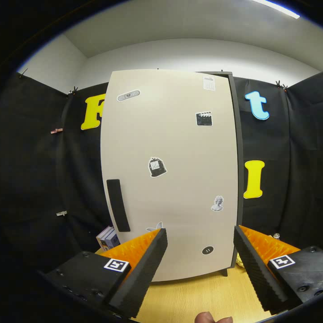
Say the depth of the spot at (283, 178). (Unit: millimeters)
776 mm.
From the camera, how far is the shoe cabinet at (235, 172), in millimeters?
339 mm.
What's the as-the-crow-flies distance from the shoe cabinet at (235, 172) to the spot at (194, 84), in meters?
0.286 m.
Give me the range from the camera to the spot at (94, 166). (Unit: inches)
35.4 in.
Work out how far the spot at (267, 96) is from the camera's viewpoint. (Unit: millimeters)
791 mm.
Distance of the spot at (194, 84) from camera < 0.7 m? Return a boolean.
True
